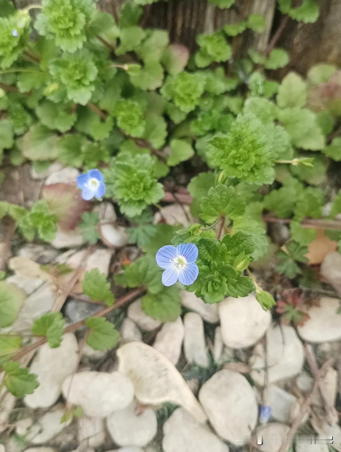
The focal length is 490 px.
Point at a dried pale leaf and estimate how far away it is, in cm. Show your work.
Position in the image: (28, 268)
Endpoints: (8, 260), (51, 278)
Size in pixels = √((51 - 8)² + (278 - 260)²) = 47 px
True size ≈ 1.4 cm
Depth = focal length · true size / size in pixels = 490 · 1.4 / 47 = 14.6 cm
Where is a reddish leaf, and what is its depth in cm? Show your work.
Position in the image: (66, 204)
Endpoints: (51, 184), (79, 220)
Size in pixels = √((79 - 51)² + (220 - 184)²) = 46 px
True size ≈ 1.4 cm
Depth = focal length · true size / size in pixels = 490 · 1.4 / 46 = 14.9 cm
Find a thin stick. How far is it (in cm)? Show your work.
Position in the image: (81, 322)
Endpoints: (13, 358), (144, 289)
Size in pixels = √((144 - 13)² + (358 - 289)²) = 148 px
True size ≈ 4.0 cm
Depth = focal length · true size / size in pixels = 490 · 4.0 / 148 = 13.2 cm
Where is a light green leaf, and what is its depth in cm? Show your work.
Position in the image: (141, 274)
Endpoints: (115, 277), (161, 272)
Size in pixels = √((161 - 115)² + (277 - 272)²) = 46 px
True size ≈ 1.3 cm
Depth = focal length · true size / size in pixels = 490 · 1.3 / 46 = 13.8 cm
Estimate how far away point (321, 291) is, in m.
0.140
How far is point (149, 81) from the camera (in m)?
0.143
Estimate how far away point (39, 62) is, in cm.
14.0
